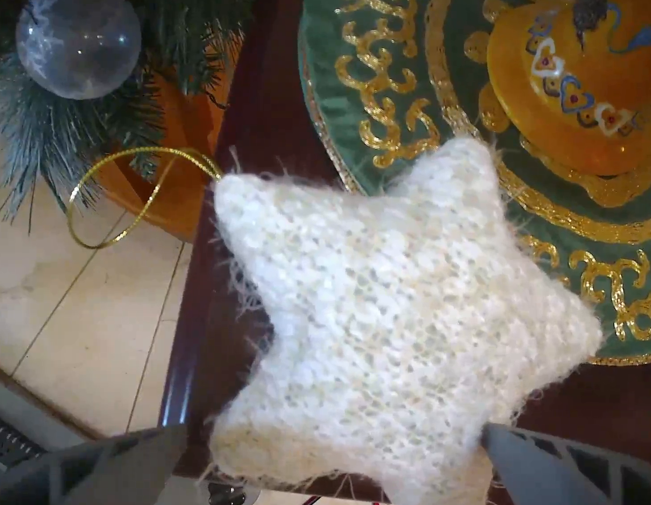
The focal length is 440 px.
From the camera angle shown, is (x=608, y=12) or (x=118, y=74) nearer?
(x=608, y=12)

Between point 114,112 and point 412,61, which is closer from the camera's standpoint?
point 412,61

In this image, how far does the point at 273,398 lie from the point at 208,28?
23.7 centimetres

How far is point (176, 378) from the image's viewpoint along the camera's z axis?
5.39 inches

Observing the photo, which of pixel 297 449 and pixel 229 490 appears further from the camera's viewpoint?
pixel 229 490

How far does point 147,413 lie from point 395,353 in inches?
30.94

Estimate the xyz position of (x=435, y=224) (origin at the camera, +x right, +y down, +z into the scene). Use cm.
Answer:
(2.9, -0.8, 11.5)

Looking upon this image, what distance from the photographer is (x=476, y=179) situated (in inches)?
4.97

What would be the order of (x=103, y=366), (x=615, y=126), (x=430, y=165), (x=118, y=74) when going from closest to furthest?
(x=430, y=165)
(x=615, y=126)
(x=118, y=74)
(x=103, y=366)

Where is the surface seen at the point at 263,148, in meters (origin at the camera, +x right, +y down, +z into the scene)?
(-0.023, -0.039, 0.163)

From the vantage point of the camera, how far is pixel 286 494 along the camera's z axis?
74.0 cm

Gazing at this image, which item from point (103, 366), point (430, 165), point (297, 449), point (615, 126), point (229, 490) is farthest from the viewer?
point (103, 366)

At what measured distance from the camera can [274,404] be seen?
0.364 feet

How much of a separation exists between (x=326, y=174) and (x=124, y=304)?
2.513 ft

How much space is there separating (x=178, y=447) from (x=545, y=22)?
0.207 metres

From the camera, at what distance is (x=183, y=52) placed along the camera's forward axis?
27.9cm

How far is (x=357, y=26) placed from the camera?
0.180 meters

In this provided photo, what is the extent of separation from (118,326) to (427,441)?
32.17 inches

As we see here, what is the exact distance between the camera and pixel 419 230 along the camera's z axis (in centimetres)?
11.4

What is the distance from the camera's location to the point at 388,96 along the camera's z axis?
0.172 meters

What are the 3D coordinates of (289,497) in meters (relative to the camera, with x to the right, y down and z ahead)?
(-0.069, 0.447, 0.737)

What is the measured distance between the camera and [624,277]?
16.4 cm

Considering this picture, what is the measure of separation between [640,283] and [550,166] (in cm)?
6.1
